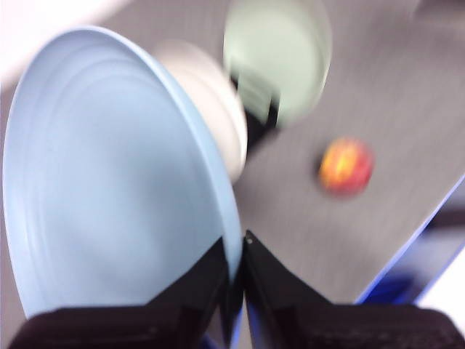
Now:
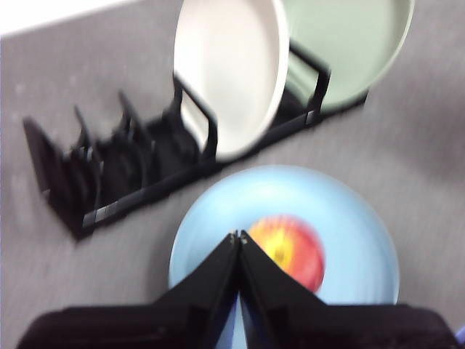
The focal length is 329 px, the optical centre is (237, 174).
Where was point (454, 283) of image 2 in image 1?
[382, 236]
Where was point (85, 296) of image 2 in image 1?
hidden
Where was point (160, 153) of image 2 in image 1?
hidden
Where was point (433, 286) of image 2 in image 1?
[369, 241]
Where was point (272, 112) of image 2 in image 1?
[242, 162]
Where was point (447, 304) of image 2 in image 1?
[379, 251]
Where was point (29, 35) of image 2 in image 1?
[7, 88]
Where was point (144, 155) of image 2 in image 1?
hidden
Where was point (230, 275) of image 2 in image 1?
on the gripper
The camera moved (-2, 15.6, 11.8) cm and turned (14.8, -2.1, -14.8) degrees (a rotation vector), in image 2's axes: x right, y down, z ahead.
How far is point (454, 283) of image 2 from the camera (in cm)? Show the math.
Match in image 1: (382, 236)
Lens distortion: small
Corrected for the turn = (382, 236) rotated by (-14.8, 2.1, 14.8) degrees = (378, 375)
Disparity in y = 375 - 283 = 92 px
Pixels from centre = 375 - 174 = 201 px
Depth = (focal length * move down - pixels from centre * move ahead) / disparity = (329 * 15.6 - 201 * 11.8) / 92 = (5132.4 - 2371.8) / 92 = 2760.6 / 92 = 30.0 cm
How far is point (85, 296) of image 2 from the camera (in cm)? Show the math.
Match in image 1: hidden, so can't triangulate
Depth by eye: about 30.7 cm
